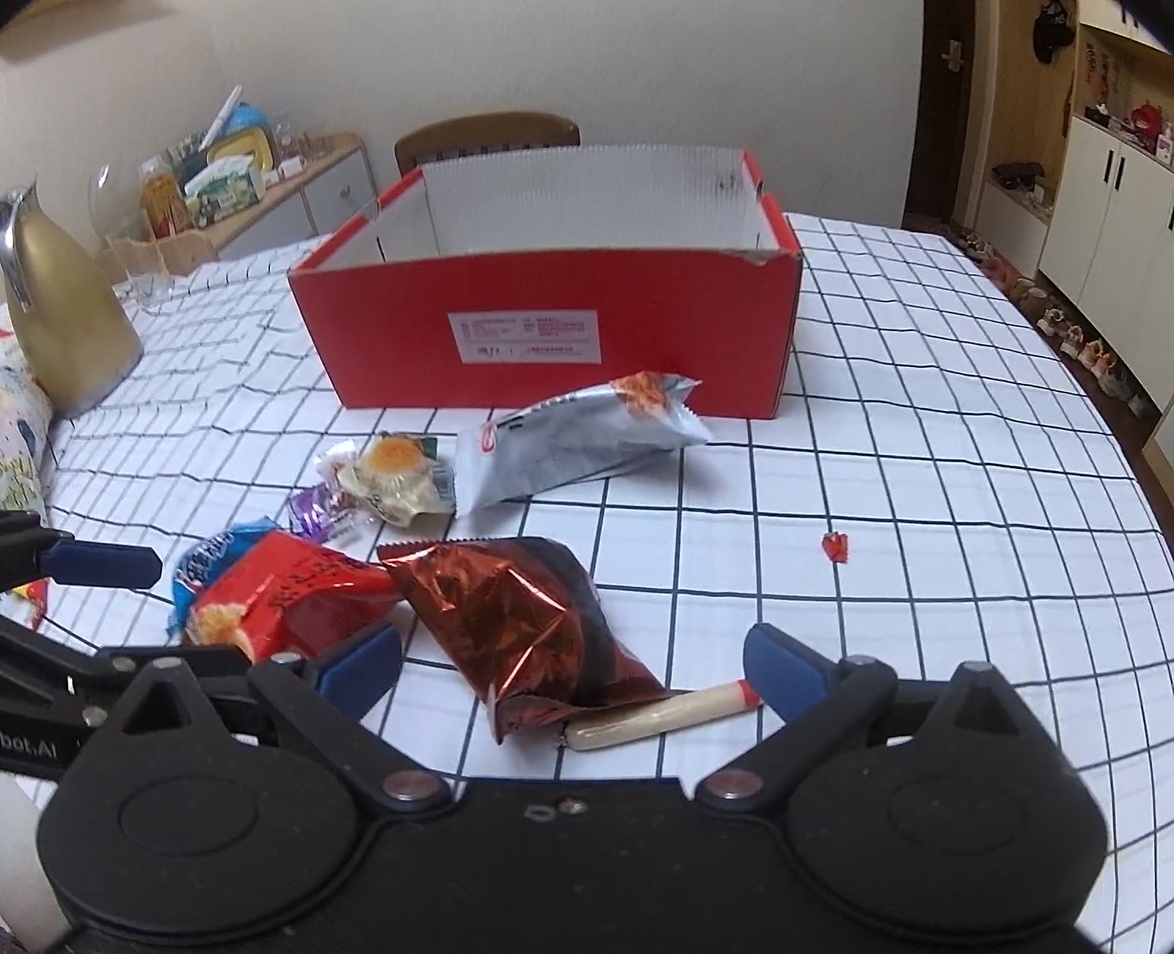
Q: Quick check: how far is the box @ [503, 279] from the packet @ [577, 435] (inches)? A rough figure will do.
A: 3 in
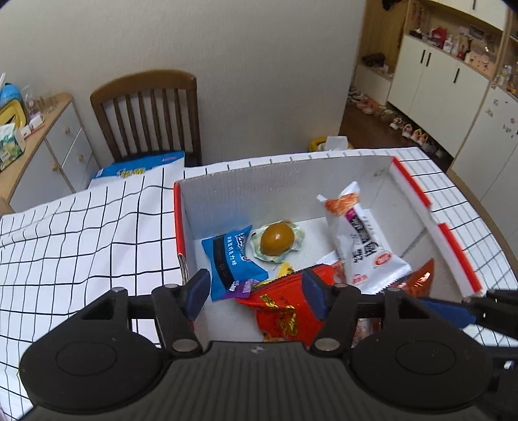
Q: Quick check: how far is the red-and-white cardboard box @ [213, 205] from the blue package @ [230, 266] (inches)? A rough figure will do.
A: 3 in
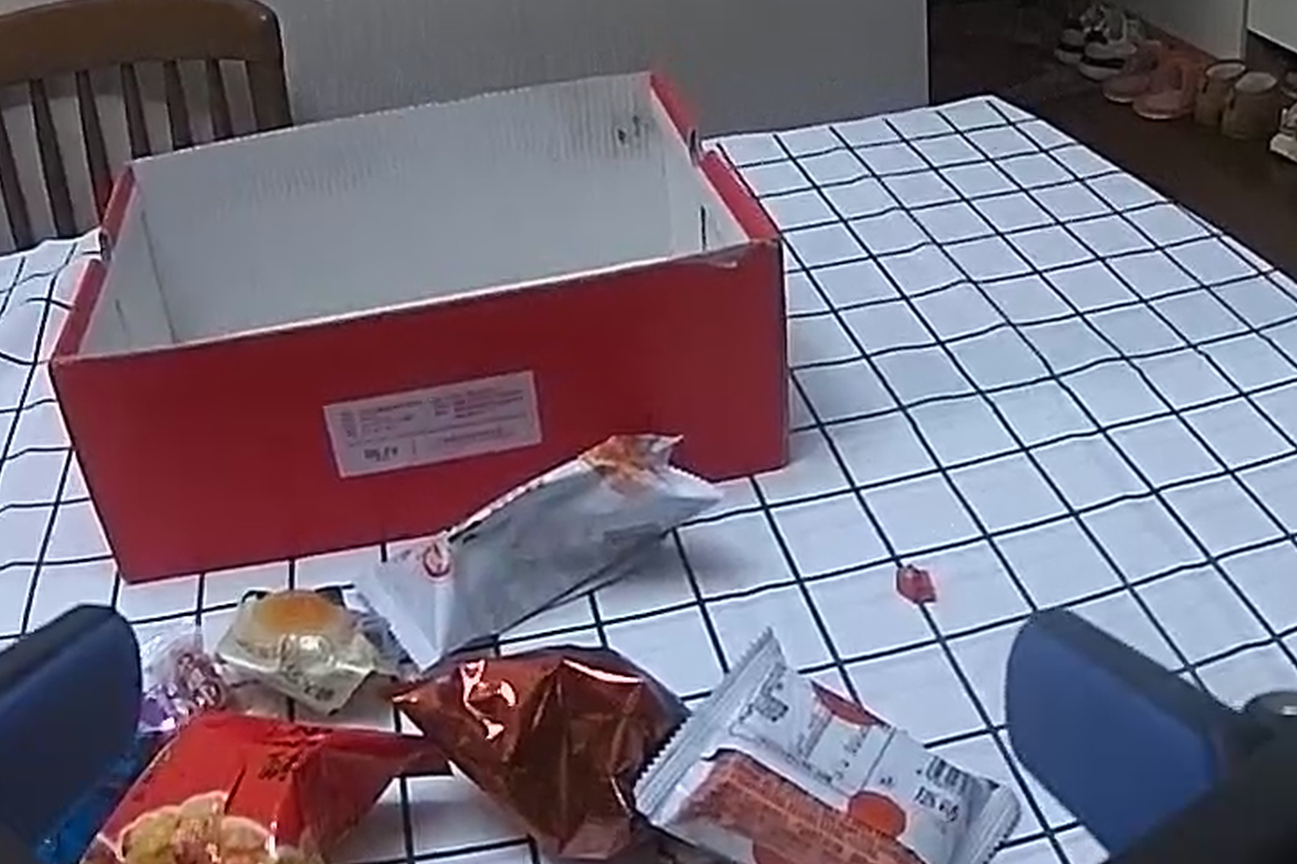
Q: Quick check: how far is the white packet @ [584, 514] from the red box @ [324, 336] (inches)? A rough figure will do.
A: 4 in
